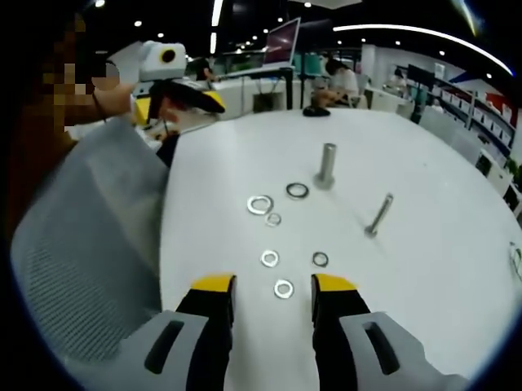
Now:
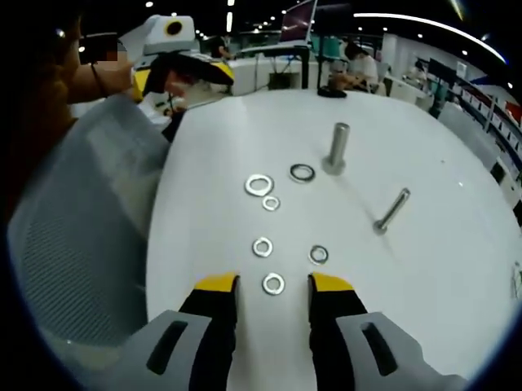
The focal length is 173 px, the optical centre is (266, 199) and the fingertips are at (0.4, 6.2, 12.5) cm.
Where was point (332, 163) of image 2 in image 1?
[323, 179]
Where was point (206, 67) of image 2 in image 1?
[199, 95]
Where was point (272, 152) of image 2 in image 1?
[266, 172]
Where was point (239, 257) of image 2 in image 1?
[249, 269]
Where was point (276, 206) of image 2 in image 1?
[278, 222]
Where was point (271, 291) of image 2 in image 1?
[281, 296]
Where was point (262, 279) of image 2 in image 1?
[272, 286]
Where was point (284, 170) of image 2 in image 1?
[280, 190]
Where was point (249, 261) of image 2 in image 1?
[258, 271]
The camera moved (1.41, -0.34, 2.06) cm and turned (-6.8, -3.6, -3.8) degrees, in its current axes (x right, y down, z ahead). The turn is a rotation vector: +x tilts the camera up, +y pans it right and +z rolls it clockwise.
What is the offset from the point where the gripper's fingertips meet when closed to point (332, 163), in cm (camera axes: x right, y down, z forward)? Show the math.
Same point in image 1: (323, 179)
Lens distortion: small
Without the rotation = (323, 179) rotated by (6.8, 3.6, 3.8) degrees = (339, 161)
Parallax in x = 339 - 332 = 7 px, too small to triangulate
Depth by eye ≈ 20.6 cm
Right of the camera ≈ 8.4 cm
Down from the camera ≈ -4.5 cm
Offset = (right, down, depth) - fingertips = (8.4, -4.5, 20.6) - (0.4, 6.2, 12.5) = (8.0, -10.7, 8.1) cm
If I closed now, would that point be between the fingertips? no
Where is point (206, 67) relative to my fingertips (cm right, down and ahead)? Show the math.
Same point in image 1: (199, 95)
Lens distortion: too large to triangulate
Depth by eye ≈ 15.8 cm
Right of the camera ≈ -7.4 cm
Down from the camera ≈ -16.3 cm
Offset = (right, down, depth) - fingertips = (-7.4, -16.3, 15.8) - (0.4, 6.2, 12.5) = (-7.8, -22.5, 3.3) cm
If I closed now, would that point be between the fingertips? no
